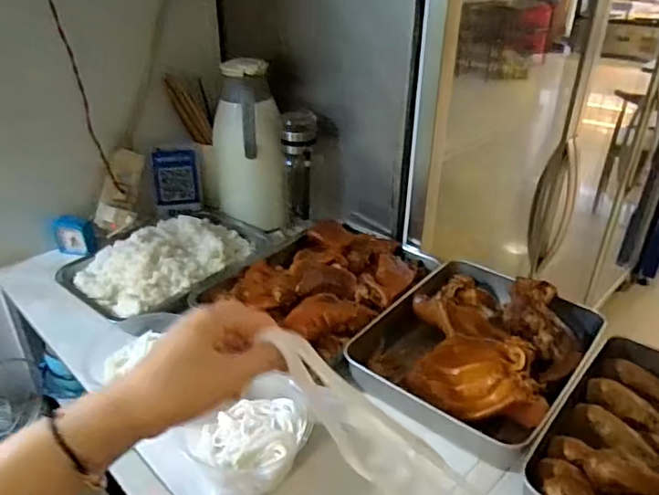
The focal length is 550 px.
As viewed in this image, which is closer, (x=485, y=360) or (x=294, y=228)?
(x=485, y=360)

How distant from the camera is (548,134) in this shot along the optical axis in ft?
4.343

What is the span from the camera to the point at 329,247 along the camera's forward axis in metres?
0.878

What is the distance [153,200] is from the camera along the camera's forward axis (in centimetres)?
104.8

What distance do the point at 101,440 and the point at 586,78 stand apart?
46.56 inches

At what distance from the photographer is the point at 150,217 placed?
104.4 cm

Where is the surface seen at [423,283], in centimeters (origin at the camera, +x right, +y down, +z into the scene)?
(14.1, 5.4, 82.2)

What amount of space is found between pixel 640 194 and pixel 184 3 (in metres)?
1.940

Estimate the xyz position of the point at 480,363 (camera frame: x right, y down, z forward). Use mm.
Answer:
(195, 151, 712)

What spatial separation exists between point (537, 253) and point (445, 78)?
72.1 centimetres

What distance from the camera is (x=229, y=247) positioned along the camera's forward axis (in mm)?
918

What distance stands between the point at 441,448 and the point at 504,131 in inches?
36.06

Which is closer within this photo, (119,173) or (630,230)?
(119,173)

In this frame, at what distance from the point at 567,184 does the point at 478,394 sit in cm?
76.7

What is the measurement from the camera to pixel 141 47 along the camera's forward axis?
37.63 inches

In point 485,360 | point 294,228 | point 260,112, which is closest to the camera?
point 485,360

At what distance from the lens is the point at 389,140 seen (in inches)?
36.22

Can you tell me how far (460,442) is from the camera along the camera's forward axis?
0.637 metres

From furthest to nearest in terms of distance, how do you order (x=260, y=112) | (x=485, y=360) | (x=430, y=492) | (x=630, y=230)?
(x=630, y=230)
(x=260, y=112)
(x=485, y=360)
(x=430, y=492)

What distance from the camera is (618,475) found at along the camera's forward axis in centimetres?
52.7

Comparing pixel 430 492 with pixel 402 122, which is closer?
pixel 430 492

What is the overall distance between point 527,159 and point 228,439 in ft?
3.464

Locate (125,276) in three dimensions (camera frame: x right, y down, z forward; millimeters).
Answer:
(-300, 42, 808)
